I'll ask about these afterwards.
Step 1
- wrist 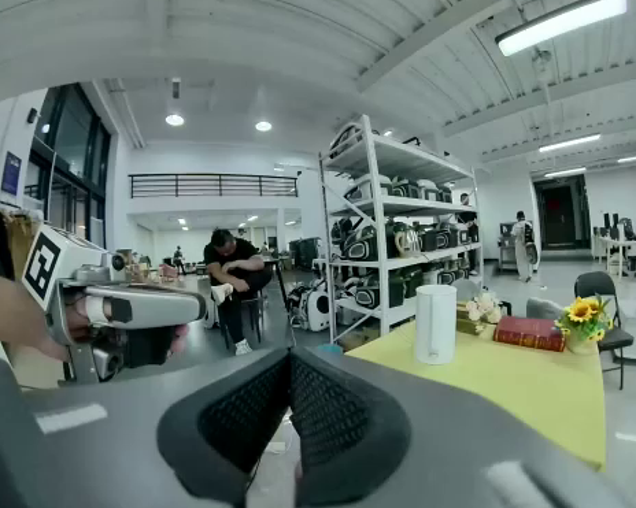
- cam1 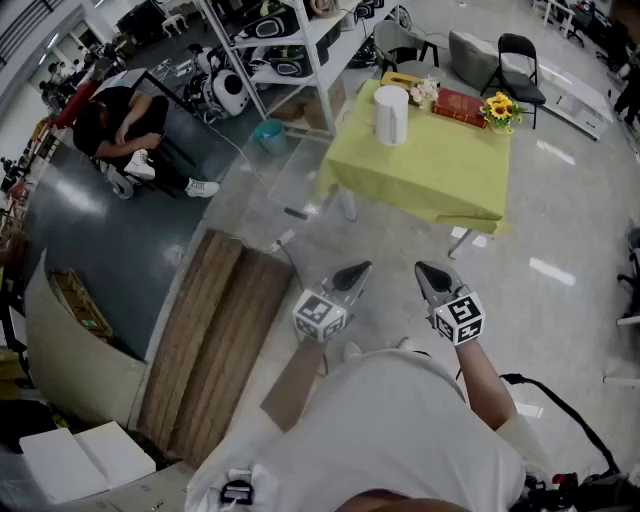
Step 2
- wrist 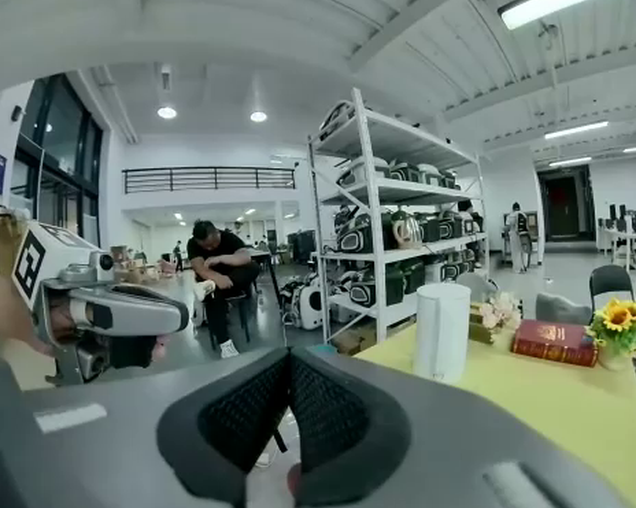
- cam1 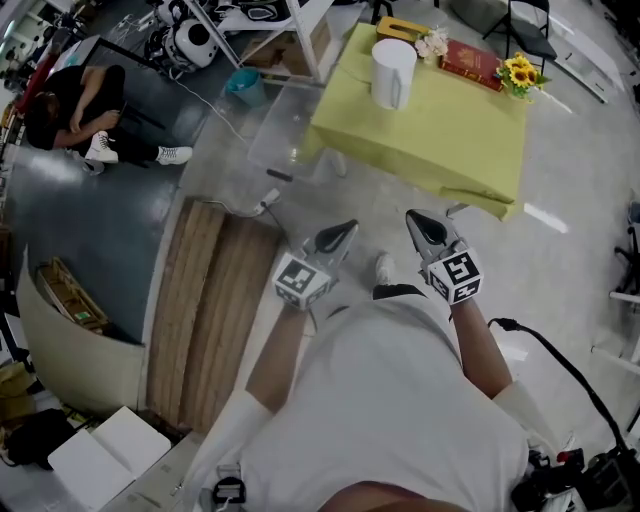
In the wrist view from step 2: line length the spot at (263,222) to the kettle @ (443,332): 778cm
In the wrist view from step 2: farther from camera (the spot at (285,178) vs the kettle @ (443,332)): The spot at (285,178)
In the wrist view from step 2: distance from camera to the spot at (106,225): 384cm
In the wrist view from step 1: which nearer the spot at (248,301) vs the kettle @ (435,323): The kettle @ (435,323)
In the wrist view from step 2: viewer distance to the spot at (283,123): 625cm
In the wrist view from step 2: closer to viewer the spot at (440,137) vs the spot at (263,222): The spot at (440,137)
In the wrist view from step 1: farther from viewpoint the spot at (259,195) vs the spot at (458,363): The spot at (259,195)
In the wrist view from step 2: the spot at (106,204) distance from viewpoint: 380cm
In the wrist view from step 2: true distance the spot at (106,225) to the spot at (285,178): 607cm
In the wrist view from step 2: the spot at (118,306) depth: 12cm
